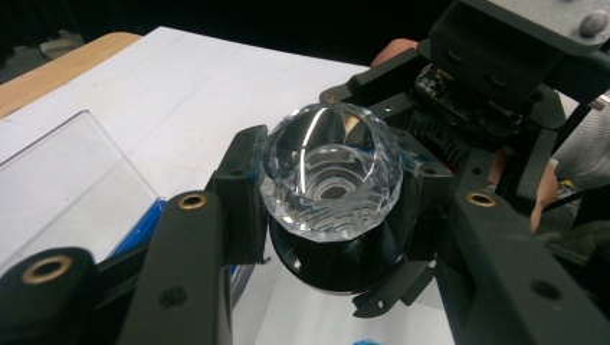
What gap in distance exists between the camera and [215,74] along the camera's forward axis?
431 millimetres

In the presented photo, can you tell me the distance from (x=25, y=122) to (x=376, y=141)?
39.9 centimetres

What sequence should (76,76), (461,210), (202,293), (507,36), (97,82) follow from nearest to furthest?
(202,293), (461,210), (507,36), (97,82), (76,76)

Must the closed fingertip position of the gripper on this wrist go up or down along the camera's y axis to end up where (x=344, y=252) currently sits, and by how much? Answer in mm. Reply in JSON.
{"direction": "down", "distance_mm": 30}

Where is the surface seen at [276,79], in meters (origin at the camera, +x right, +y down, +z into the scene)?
(-0.040, -0.130, 0.433)

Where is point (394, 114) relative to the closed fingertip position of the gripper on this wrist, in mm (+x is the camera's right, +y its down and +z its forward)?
(39, -24, 43)

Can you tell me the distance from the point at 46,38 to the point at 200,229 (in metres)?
2.432

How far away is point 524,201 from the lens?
123 millimetres

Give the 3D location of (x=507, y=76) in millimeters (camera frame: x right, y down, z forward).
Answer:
(69, -33, 107)

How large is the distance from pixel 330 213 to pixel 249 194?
2.1 cm

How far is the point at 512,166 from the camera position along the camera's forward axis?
14.3 cm

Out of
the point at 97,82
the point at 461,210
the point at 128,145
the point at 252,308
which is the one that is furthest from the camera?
the point at 97,82

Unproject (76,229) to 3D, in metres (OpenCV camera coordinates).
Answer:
(-0.179, 0.044, 0.243)

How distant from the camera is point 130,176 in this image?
24.3 centimetres

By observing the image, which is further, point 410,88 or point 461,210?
point 410,88

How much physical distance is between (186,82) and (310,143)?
374 mm

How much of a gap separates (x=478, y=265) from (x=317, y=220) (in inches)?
1.50

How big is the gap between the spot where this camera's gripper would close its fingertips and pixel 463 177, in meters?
0.067

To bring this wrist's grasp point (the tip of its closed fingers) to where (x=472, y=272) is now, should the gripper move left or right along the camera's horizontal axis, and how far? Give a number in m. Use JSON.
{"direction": "right", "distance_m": 0.030}

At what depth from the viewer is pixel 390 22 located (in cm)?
67.9

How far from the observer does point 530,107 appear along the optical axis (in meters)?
0.137

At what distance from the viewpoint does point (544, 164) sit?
128mm

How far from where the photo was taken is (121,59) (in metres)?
0.438

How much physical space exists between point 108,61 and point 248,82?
201mm

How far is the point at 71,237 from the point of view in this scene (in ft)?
0.777

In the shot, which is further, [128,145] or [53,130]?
[128,145]
